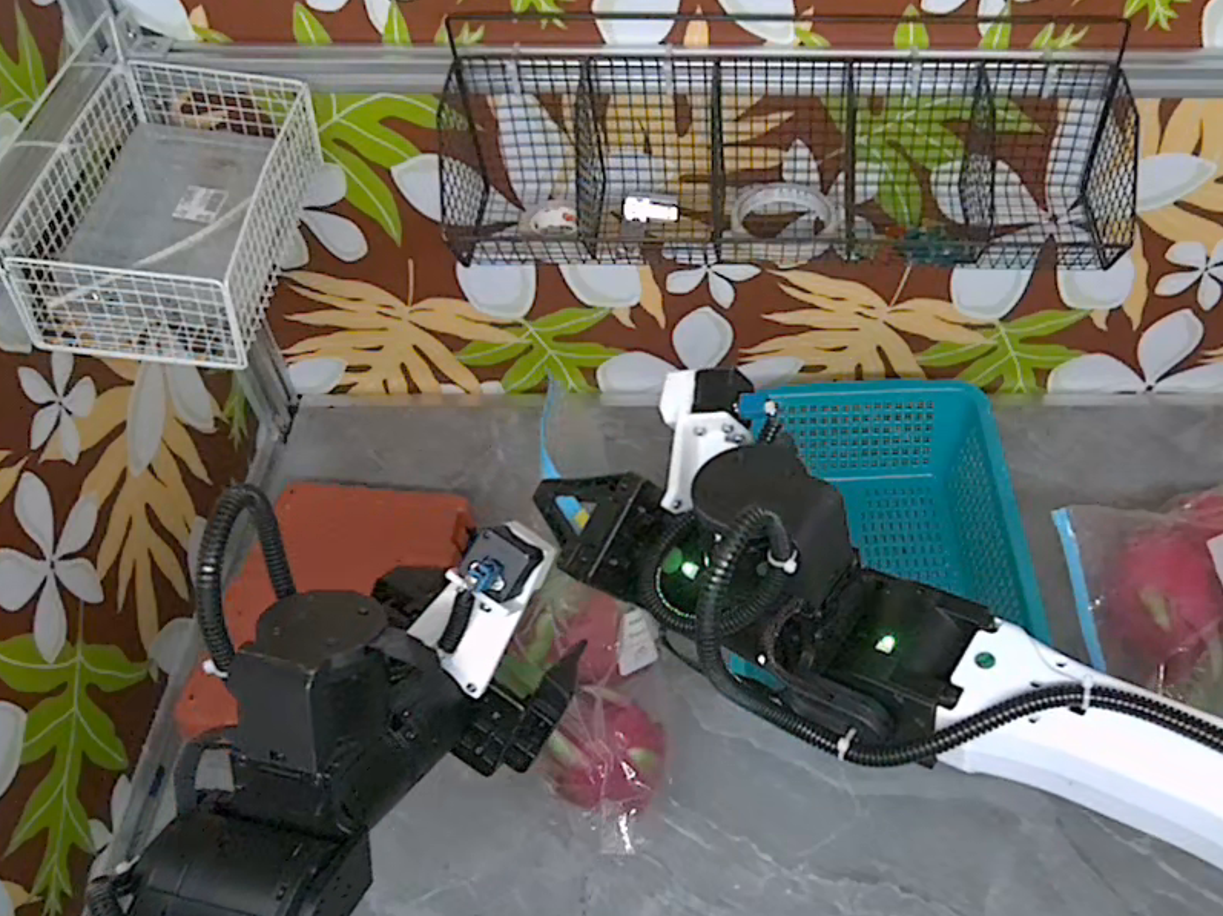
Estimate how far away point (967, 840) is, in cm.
92.4
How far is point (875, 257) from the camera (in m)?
0.959
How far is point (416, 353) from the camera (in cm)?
121.8
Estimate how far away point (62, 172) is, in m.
0.826
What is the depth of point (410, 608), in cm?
61.9
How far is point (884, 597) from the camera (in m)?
0.574
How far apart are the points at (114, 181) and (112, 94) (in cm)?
7.2
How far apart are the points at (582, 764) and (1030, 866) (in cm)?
37.9
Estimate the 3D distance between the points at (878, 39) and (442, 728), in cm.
67.3
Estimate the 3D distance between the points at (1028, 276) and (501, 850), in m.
0.741
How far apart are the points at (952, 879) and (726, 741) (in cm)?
22.0
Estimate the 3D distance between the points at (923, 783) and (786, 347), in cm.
49.9
